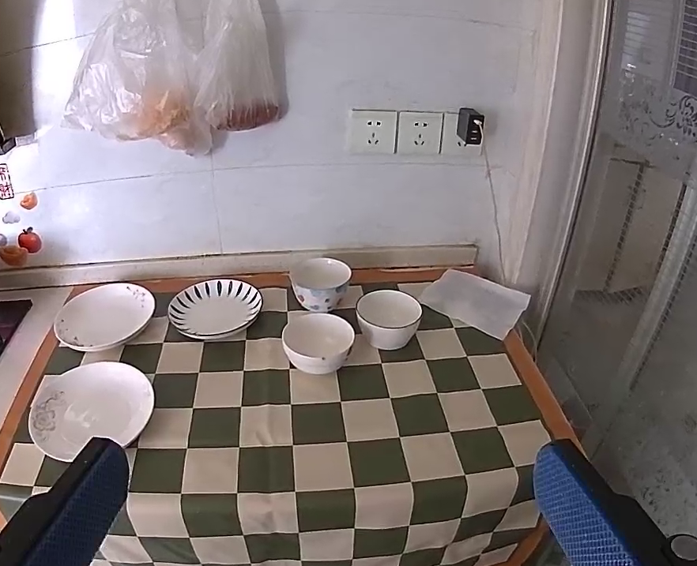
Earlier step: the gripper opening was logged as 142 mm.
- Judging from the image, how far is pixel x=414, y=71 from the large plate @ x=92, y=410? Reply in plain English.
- The actual distance between pixel x=414, y=71 and the large plate @ x=92, y=410 is close to 848 millimetres.
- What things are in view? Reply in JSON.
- ["plates", "bowls", "checkered tablecloth", "table", "white sheet", "hanging bags", "wall sockets", "black plug adapter", "cable", "glass door", "gripper fingers"]
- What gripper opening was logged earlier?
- 142 mm
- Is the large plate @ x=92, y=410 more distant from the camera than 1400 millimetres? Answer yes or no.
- no
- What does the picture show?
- A robot's gripper faces a table with a checkered cloth, holding three plates, three bowls and a white sheet, against a tiled wall with sockets and hanging bags.
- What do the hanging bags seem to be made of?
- They seem to be made of thin, translucent plastic.
